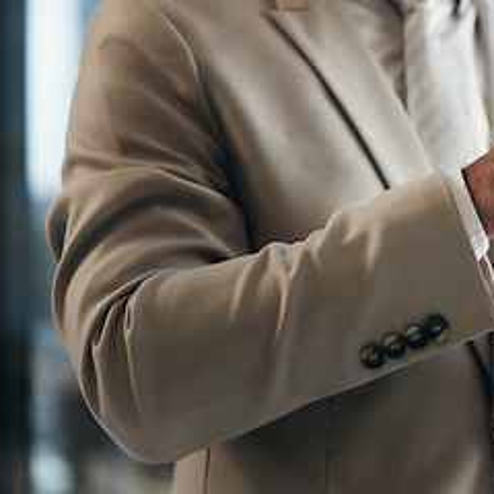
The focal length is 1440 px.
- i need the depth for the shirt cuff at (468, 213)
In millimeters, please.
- 988 mm.
